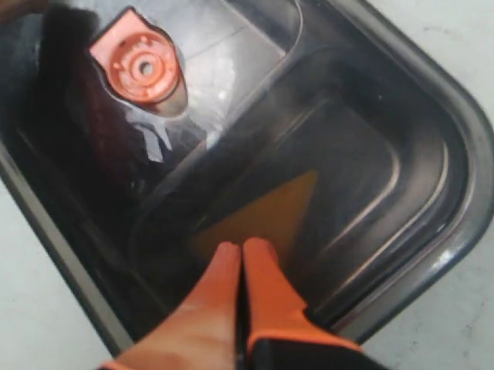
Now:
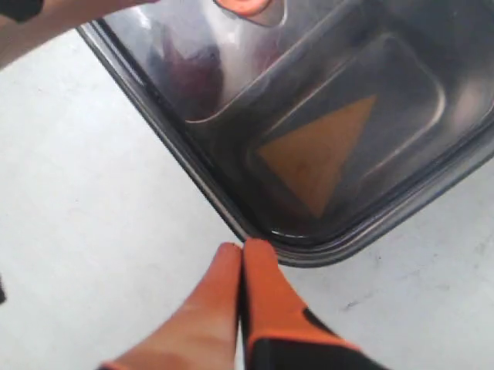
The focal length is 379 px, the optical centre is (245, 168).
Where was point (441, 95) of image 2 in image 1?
[395, 158]
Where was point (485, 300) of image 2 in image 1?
out of view
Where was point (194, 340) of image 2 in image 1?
on the gripper
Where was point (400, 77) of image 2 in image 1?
[347, 142]
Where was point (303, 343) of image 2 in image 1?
on the gripper
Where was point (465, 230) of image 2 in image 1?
[447, 311]
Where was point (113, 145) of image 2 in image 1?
hidden
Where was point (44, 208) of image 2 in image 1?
out of view
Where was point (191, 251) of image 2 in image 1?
hidden
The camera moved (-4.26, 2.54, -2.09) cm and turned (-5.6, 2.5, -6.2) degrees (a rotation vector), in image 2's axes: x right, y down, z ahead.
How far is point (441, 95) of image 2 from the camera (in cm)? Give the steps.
Same point in image 1: (395, 158)
Lens distortion: small
Corrected for the turn = (395, 158) rotated by (5.6, -2.5, 6.2) degrees = (379, 137)
Parallax in x = 379 − 441 = -62 px
Pixels from centre = 379 − 245 = 134 px
Depth = (focal length × move right − pixels from centre × move ahead) / parallax = (379 × (-4.26) − 134 × (-2.09)) / (-62) = (-1614.54 − (-280.06)) / (-62) = -1334.48 / (-62) = 21.5 cm
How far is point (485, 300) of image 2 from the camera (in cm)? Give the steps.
Same point in image 1: out of view, so can't triangulate
Depth ≈ 21.8 cm
